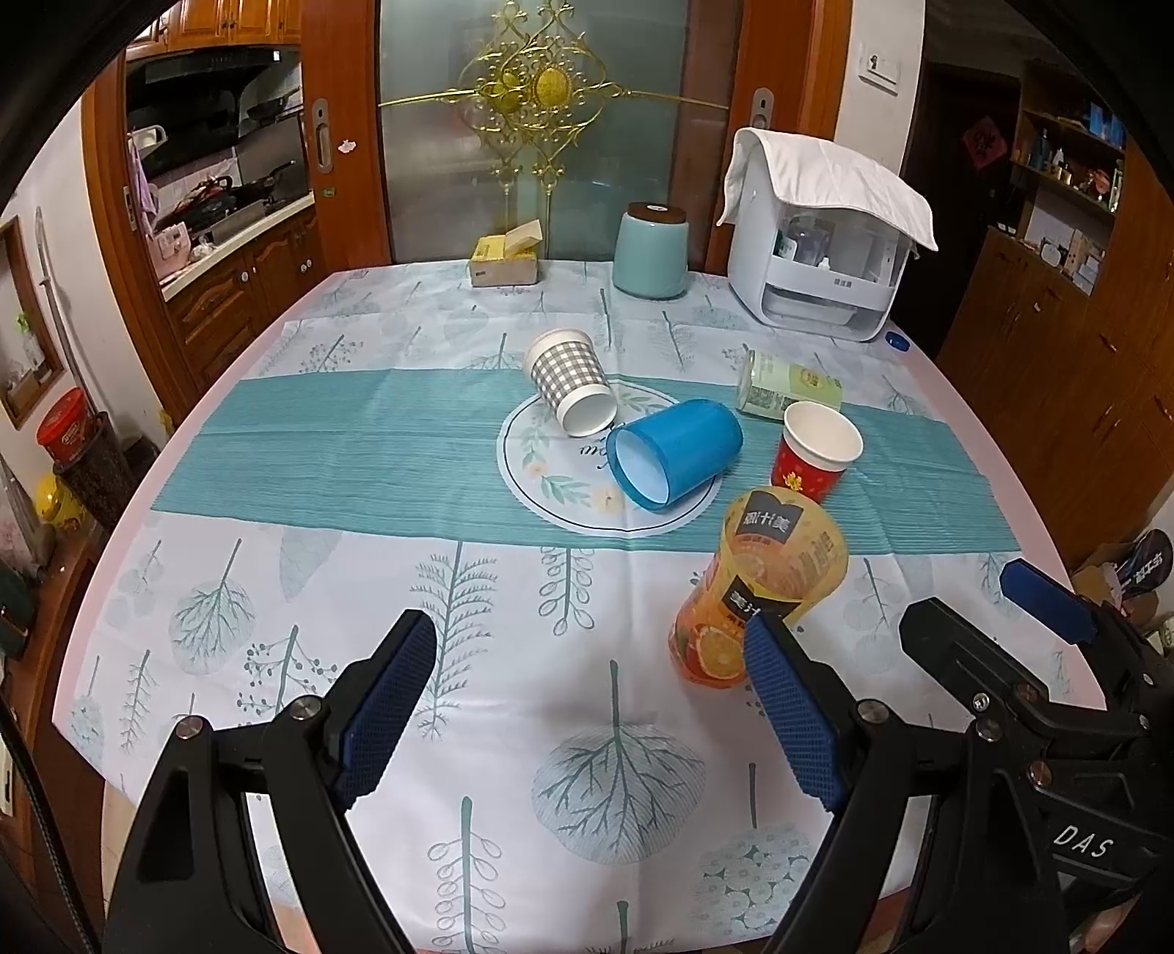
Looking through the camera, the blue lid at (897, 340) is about 25 inches away.
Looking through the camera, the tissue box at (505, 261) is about 24 inches away.
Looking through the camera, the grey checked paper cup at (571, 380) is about 15 inches away.
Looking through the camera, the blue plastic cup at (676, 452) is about 13 inches away.
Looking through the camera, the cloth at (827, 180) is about 16 inches away.
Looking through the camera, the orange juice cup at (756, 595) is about 7 inches away.
